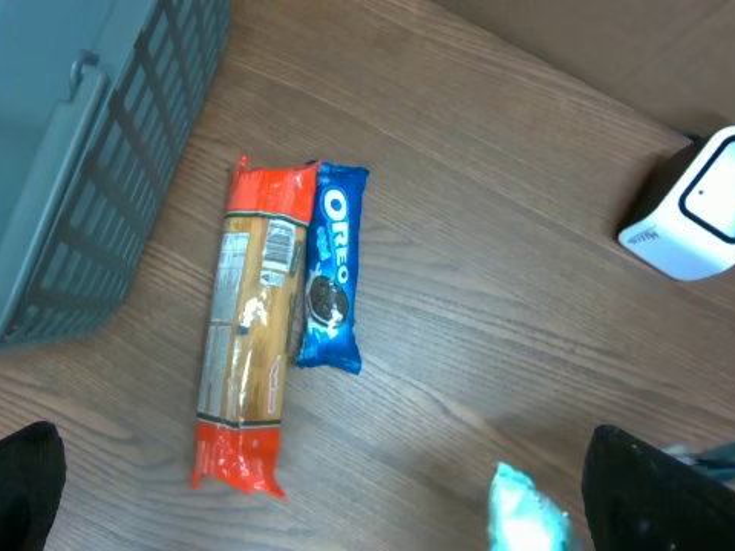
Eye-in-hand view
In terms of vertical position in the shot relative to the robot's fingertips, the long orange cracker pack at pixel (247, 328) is further up.
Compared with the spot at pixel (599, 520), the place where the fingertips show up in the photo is higher.
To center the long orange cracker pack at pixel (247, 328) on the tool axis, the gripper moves 5.9 cm to the left and 15.1 cm down.
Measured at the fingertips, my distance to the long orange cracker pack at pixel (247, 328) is 32.8 cm.
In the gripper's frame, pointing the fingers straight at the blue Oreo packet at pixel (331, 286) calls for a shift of 1.2 cm to the right and 13.2 cm down.
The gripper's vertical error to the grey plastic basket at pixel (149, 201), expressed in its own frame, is 4.7 cm down.
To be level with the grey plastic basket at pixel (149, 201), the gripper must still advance 30.8 cm.
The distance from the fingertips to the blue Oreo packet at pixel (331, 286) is 35.0 cm.
